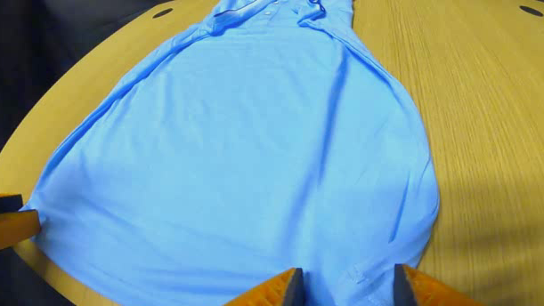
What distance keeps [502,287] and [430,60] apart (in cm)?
25.3

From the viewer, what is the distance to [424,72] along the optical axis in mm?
239

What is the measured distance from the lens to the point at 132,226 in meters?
0.20

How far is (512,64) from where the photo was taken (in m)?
0.22

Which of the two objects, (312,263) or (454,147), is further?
(454,147)

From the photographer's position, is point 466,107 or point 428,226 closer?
point 428,226

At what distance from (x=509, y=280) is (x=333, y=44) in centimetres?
30.8

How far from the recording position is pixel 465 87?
213 mm

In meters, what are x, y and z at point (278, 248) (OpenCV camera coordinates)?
(0.001, 0.064, 0.161)

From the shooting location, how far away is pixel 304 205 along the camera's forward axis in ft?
0.58

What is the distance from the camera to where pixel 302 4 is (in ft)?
1.29

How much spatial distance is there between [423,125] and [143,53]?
0.45m

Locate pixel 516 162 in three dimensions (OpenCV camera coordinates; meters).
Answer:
(0.176, 0.007, 0.151)

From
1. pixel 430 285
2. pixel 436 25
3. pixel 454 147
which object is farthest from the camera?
pixel 436 25

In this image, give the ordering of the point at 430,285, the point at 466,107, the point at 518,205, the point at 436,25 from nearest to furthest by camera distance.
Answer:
the point at 430,285, the point at 518,205, the point at 466,107, the point at 436,25

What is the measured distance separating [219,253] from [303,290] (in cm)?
5.9

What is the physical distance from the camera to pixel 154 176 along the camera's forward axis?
0.733ft

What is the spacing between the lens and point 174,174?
0.22 meters

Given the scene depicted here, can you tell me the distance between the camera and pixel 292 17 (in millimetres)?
376

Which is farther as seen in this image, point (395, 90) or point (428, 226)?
point (395, 90)

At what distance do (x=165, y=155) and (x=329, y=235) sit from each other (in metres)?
0.16

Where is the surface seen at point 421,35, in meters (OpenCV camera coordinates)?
(0.176, -0.171, 0.290)

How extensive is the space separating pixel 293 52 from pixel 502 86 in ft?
0.75
